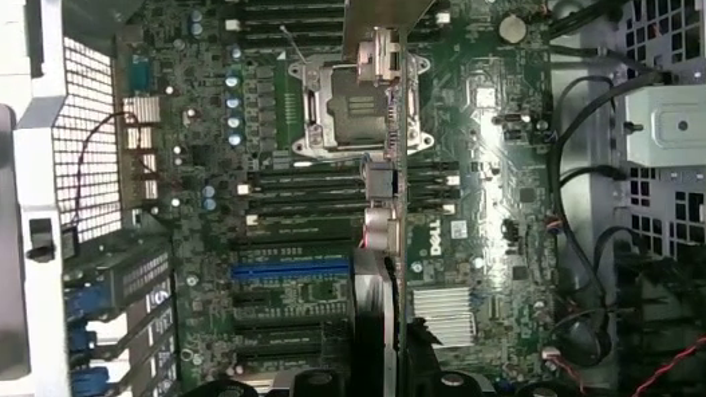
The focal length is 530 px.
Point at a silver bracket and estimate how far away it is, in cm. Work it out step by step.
Location: (679, 125)
Edges: (694, 86), (697, 164)
Size in the image = √((697 - 694)² + (164 - 86)²) = 78 px
Actual size ≈ 4.7 cm
Depth = focal length · actual size / size in the image = 530 · 4.7 / 78 = 31.9 cm
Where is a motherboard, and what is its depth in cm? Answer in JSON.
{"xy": [268, 130], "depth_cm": 37.9}
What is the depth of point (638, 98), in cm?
31.4
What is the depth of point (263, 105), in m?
0.378
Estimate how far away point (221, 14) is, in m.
0.376
